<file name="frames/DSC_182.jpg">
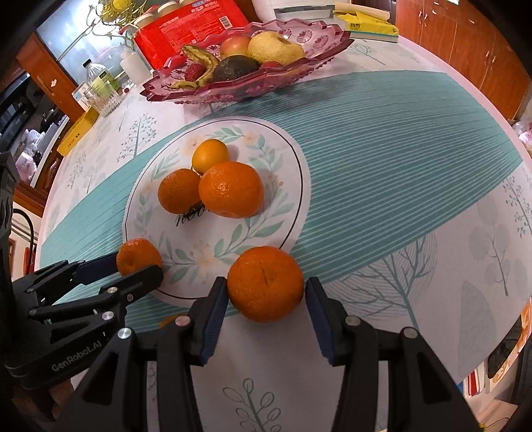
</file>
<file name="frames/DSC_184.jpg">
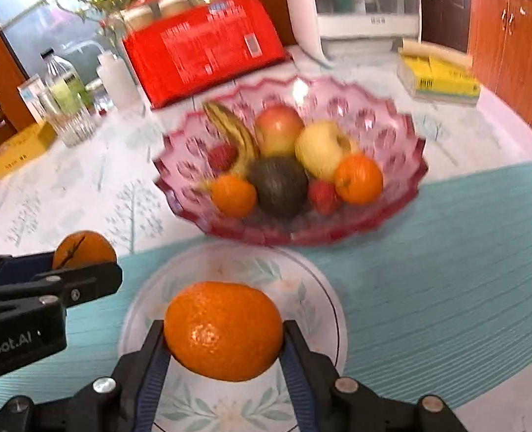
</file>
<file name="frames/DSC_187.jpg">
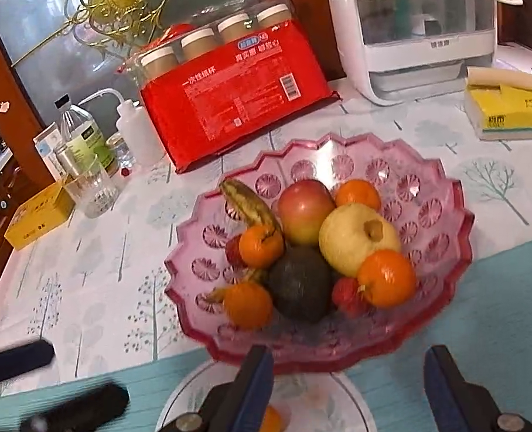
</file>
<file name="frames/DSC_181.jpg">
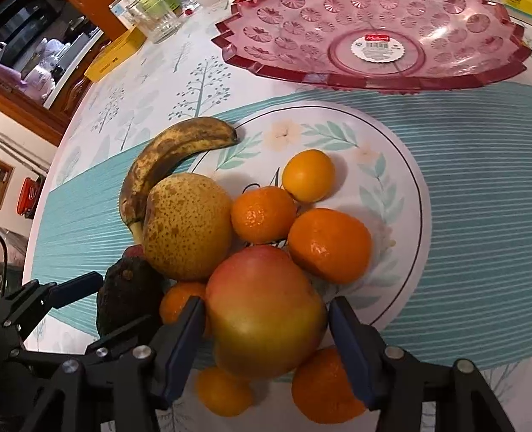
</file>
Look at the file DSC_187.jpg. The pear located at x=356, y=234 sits 28 centimetres from the camera.
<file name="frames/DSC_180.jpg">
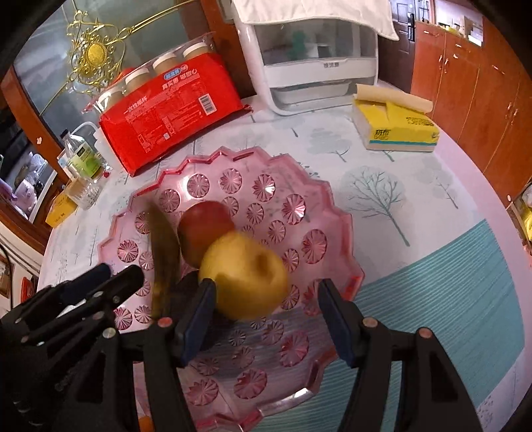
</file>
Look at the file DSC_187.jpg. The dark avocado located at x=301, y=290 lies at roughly 28 centimetres from the camera.
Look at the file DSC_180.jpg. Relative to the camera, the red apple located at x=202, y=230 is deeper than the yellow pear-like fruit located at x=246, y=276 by 4 centimetres.
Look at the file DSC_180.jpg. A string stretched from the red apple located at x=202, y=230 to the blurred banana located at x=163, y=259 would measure 6 centimetres.
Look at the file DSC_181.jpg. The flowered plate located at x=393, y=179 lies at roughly 16 centimetres from the camera.
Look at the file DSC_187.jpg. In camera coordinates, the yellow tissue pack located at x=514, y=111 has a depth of 37 centimetres.
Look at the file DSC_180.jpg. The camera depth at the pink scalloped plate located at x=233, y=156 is 22 centimetres.
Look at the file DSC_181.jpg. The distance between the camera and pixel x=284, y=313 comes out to 9 centimetres.
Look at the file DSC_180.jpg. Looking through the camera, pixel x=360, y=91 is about 23 centimetres away.
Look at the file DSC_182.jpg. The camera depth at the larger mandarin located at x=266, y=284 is 10 centimetres.
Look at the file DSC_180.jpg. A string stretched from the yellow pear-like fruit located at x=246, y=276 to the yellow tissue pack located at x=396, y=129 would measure 28 centimetres.
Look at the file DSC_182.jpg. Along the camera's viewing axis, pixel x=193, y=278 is 15 centimetres out.
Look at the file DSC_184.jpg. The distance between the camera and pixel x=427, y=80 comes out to 41 centimetres.
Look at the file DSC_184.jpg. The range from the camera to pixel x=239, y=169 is 31 centimetres.
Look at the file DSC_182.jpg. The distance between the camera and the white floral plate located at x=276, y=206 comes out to 16 centimetres.
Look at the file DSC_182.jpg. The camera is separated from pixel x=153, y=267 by 13 centimetres.
